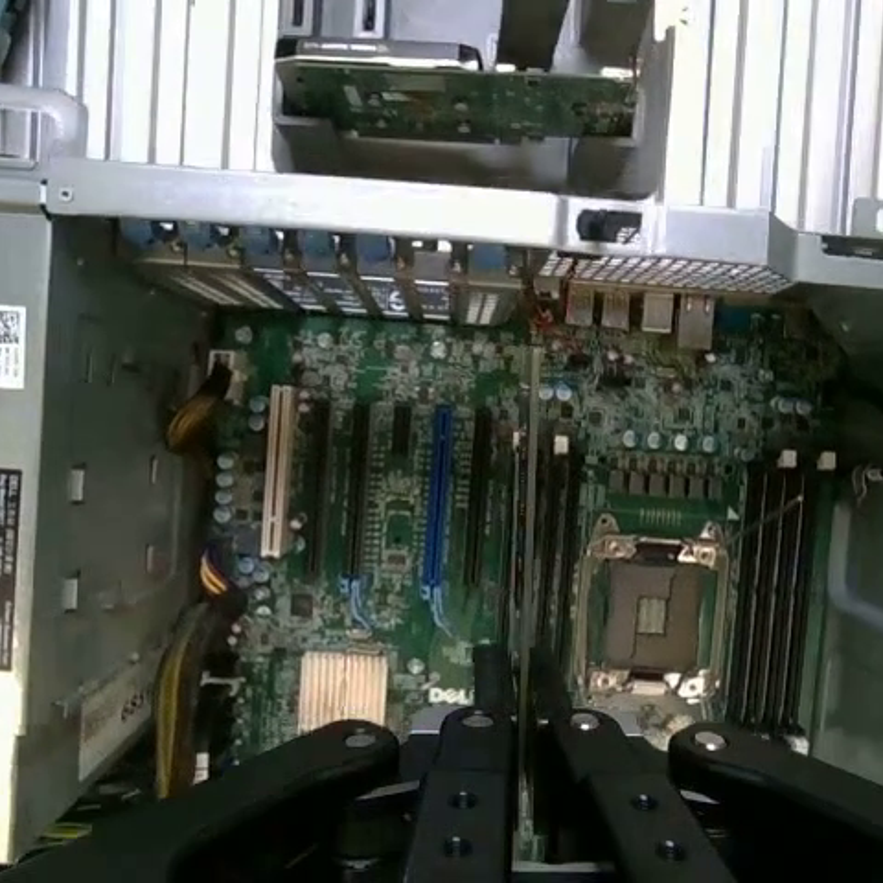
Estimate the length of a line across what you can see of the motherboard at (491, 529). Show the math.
True span: about 30.6 cm
Endpoints: (210, 534), (800, 525)
Span in pixels = sqrt((800 - 210)^2 + (534 - 525)^2) = 590 px
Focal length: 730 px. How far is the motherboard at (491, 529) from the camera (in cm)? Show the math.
Distance = focal length * true span / span in pixels = 730 * 30.6 / 590 = 37.9 cm
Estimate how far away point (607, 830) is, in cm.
7.9
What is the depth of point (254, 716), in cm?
37.5
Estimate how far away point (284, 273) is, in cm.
27.1
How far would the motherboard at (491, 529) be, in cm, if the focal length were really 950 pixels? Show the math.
Distance = focal length * true span / span in pixels = 950 * 30.6 / 590 = 49.3 cm
